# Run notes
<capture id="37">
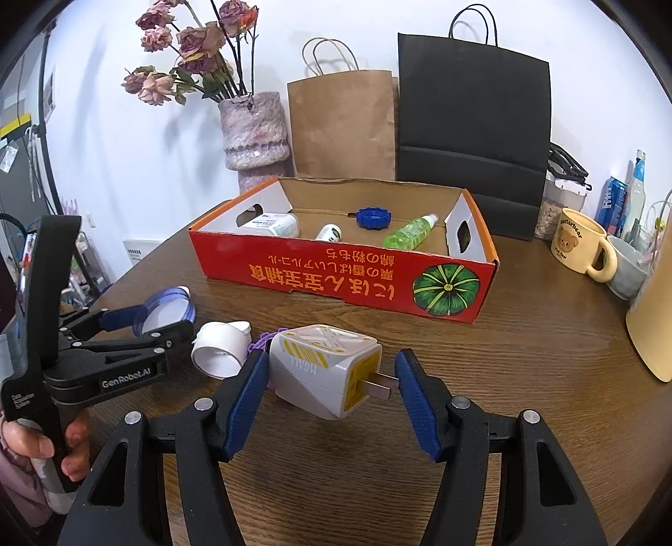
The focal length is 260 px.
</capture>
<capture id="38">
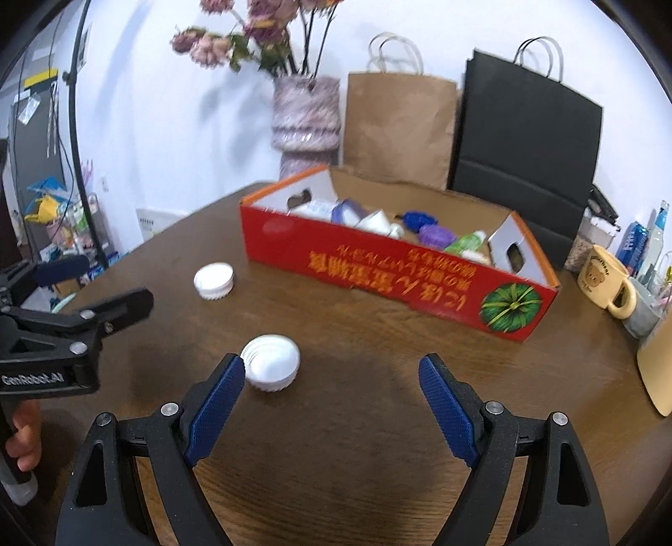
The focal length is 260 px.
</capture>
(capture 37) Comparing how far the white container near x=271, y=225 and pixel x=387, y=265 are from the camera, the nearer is pixel x=387, y=265.
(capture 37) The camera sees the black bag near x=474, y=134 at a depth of 29.4 cm.
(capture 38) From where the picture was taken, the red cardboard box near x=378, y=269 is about 22.6 cm away.
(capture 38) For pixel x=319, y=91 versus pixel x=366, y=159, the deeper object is pixel x=366, y=159.
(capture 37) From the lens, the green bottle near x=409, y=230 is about 30.8 cm away.
